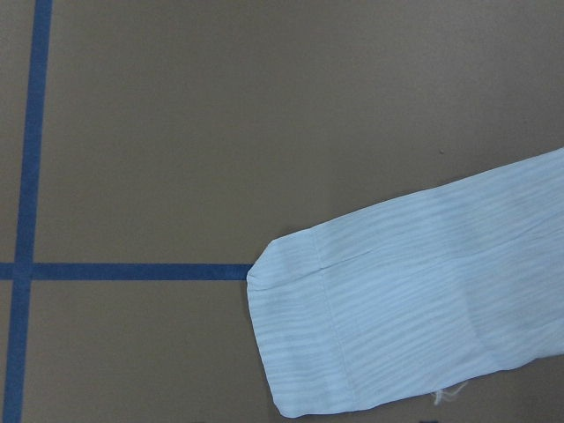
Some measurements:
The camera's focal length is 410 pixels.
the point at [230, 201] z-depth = 26 centimetres
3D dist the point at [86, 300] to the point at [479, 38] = 31 centimetres
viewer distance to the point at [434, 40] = 28 centimetres
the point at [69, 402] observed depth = 23 centimetres
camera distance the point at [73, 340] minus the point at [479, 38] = -5 centimetres
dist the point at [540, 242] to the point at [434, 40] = 16 centimetres
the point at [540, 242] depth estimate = 28 centimetres
